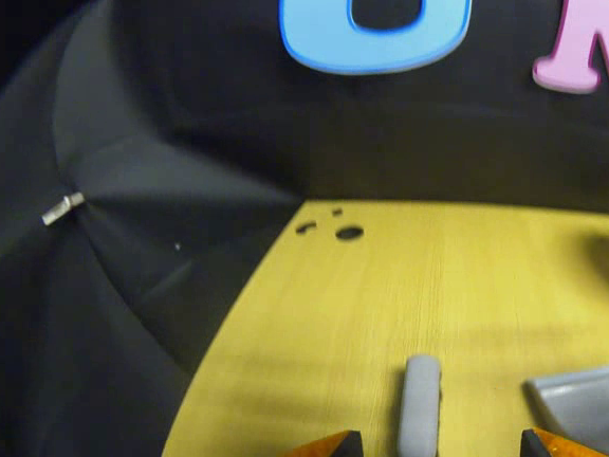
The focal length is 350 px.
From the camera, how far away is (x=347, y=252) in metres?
0.586

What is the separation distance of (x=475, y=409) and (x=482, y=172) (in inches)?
18.91

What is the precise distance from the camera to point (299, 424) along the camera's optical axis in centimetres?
31.5

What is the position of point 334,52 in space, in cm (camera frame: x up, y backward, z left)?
(32.2, -48.7, -1.4)

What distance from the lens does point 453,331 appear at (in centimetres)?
37.1

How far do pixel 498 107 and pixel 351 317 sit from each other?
0.446 m

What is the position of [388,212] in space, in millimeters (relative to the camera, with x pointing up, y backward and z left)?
(39, -684, -171)

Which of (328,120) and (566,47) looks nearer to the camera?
(566,47)

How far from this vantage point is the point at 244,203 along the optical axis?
0.750 m

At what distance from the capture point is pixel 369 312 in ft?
1.449

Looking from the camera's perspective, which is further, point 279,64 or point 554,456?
point 279,64

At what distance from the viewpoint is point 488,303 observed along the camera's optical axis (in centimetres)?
39.9

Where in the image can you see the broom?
(414, 427)

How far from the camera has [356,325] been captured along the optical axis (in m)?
0.426

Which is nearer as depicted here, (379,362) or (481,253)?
(379,362)

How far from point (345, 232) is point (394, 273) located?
171mm

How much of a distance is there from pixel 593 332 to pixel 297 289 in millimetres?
443

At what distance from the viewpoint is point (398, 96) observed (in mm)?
517
